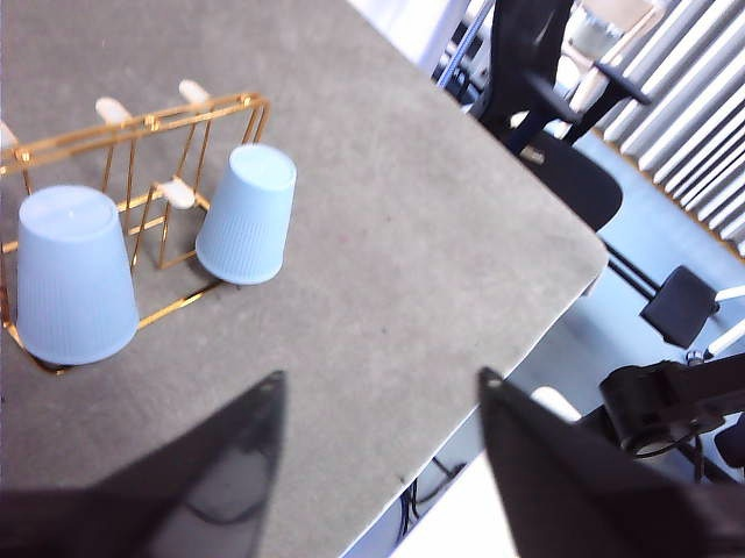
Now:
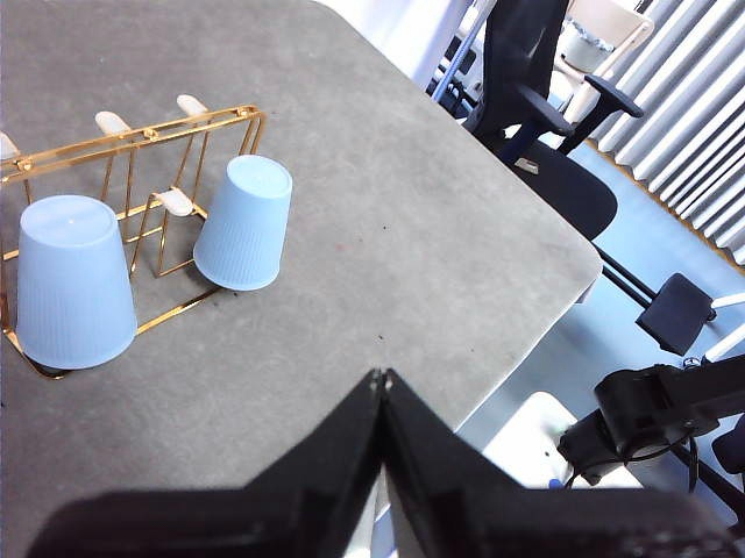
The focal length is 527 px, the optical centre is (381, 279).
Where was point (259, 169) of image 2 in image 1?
[262, 159]
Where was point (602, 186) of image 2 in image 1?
[607, 176]
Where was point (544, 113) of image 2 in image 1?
[550, 101]
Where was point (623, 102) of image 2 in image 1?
[630, 90]
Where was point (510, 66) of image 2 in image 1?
[517, 51]
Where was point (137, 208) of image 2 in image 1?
[139, 200]
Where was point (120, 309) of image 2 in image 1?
[121, 304]
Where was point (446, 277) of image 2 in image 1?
[451, 270]
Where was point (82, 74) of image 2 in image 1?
[82, 60]
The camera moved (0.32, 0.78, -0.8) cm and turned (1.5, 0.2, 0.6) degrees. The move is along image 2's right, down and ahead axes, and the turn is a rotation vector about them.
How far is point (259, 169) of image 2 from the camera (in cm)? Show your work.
Same point in image 1: (262, 159)
Lens distortion: small
Corrected for the turn = (262, 159) rotated by (-1.5, -0.2, -0.6) degrees = (260, 175)
Shift in y = 175 - 169 = 6 px, too small to triangulate
Depth ~ 47.3 cm
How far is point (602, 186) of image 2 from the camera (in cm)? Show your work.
Same point in image 1: (607, 176)
Lens distortion: small
Corrected for the turn = (607, 176) rotated by (-1.5, -0.2, -0.6) degrees = (603, 188)
Shift in y = 188 - 186 = 2 px, too small to triangulate
Depth ~ 195.1 cm
